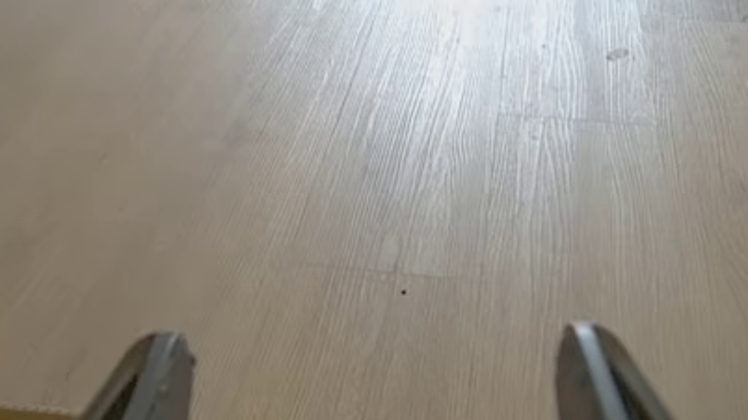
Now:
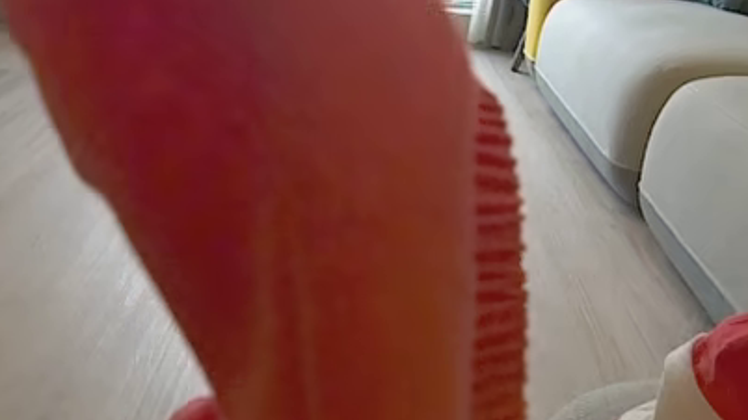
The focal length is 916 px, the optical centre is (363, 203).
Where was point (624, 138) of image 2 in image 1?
out of view
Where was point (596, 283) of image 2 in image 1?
out of view
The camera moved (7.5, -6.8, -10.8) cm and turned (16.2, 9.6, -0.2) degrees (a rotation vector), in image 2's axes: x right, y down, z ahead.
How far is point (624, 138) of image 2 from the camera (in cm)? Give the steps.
Same point in image 1: out of view, so can't triangulate
Depth by eye ≈ 187.8 cm
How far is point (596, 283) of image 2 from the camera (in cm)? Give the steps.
Same point in image 1: out of view, so can't triangulate
Depth by eye ≈ 158.6 cm
